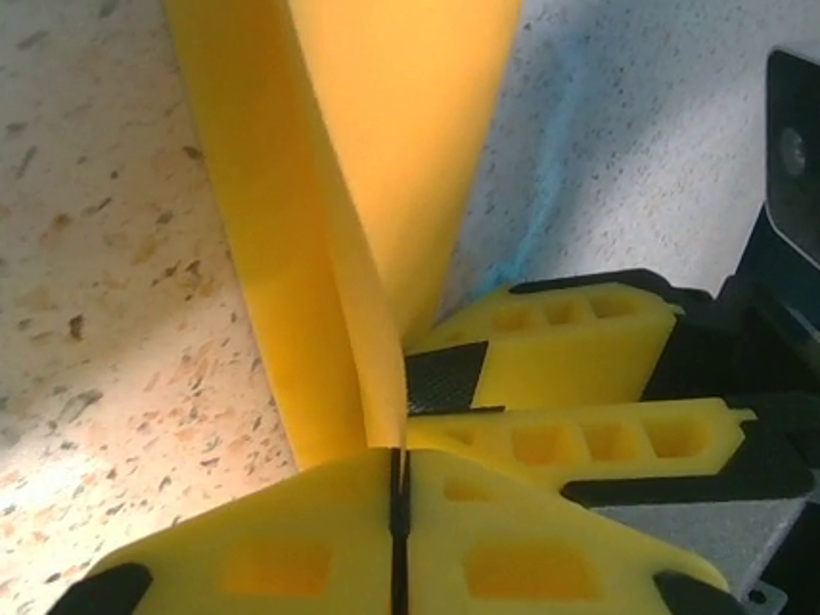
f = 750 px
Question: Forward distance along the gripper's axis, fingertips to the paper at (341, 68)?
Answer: 3.9 cm

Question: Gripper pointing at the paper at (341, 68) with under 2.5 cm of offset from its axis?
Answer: Nope

